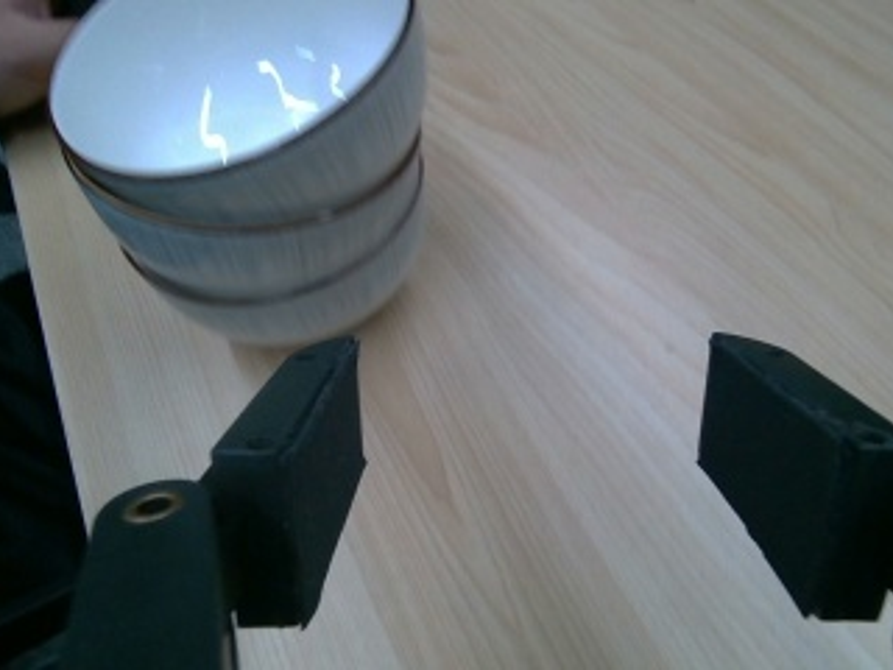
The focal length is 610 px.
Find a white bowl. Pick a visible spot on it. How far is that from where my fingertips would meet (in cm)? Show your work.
Where the fingertips would meet: pixel (529, 370), depth ≈ 11.2 cm
White bowl: pixel (230, 110), depth ≈ 19.0 cm
Forward = object depth − fingertip depth = 19.0 − 11.2 = 7.8 cm
Right of the fingertips ≈ -8.8 cm
Down from the fingertips ≈ -7.7 cm
Straight-line distance = √(forward² + right² + down²) = √(7.8² + (-8.8)² + (-7.7)²) = 14.1 cm
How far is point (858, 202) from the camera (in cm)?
29.9
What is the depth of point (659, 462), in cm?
23.2
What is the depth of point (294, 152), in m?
0.16
